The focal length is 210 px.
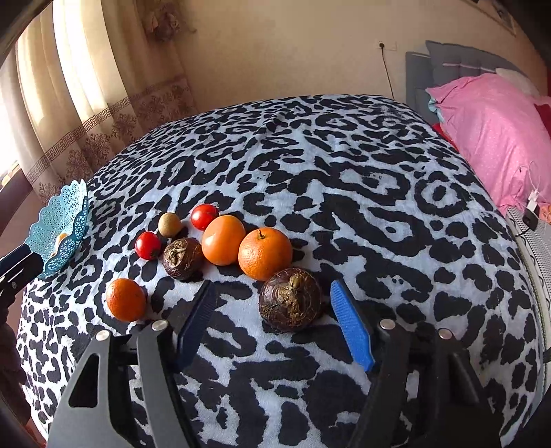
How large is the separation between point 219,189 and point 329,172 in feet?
0.429

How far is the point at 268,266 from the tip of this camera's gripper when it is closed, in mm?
16

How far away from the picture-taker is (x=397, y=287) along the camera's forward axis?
133 mm

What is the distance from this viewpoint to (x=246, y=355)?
12.4 centimetres

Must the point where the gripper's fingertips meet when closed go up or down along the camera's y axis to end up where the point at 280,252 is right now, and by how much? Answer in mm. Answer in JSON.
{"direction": "up", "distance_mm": 20}

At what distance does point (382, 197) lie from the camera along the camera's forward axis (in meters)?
0.190

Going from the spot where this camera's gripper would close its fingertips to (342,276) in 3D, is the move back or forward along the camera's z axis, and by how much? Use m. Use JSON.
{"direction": "forward", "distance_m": 0.020}

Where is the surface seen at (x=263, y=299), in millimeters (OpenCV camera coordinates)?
(-7, 46, 130)

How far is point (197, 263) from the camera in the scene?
0.171 m

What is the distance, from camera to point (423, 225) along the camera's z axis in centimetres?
16.0

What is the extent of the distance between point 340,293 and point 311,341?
1.82 inches

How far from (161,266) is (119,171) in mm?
332

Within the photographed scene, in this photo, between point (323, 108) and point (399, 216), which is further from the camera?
point (323, 108)

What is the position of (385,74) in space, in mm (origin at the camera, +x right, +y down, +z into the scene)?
(827, -1128, 1097)

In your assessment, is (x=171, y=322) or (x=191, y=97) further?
(x=191, y=97)

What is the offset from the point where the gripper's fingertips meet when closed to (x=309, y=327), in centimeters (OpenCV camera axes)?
(2.3, 3.0, 0.1)

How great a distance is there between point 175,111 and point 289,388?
1670 mm

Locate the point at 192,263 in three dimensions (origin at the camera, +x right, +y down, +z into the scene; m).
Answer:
(-0.068, 0.030, 0.166)

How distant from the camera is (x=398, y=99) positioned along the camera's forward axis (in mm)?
1191

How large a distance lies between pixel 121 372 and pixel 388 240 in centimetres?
19.5

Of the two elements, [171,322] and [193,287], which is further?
[193,287]

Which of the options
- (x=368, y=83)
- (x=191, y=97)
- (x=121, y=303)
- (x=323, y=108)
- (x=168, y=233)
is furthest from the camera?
(x=191, y=97)

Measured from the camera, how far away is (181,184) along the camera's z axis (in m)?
0.273

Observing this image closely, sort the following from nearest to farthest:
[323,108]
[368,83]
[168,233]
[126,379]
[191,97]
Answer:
[126,379]
[168,233]
[323,108]
[368,83]
[191,97]

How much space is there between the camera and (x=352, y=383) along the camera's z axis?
9.8 cm

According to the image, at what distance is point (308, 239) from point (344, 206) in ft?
0.168

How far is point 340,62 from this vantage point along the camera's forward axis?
112.6 cm
